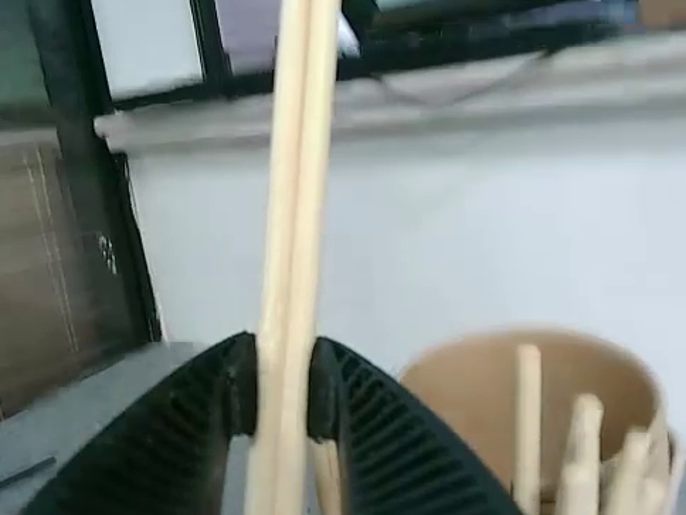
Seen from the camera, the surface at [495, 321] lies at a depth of 47.9 cm.
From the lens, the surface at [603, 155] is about 39.6 cm away.
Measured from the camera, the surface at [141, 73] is 67.3 cm away.
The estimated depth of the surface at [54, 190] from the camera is 67.9 cm.
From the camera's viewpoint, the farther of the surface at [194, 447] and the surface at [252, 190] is the surface at [252, 190].
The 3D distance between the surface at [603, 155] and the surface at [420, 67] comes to 13.2 cm.
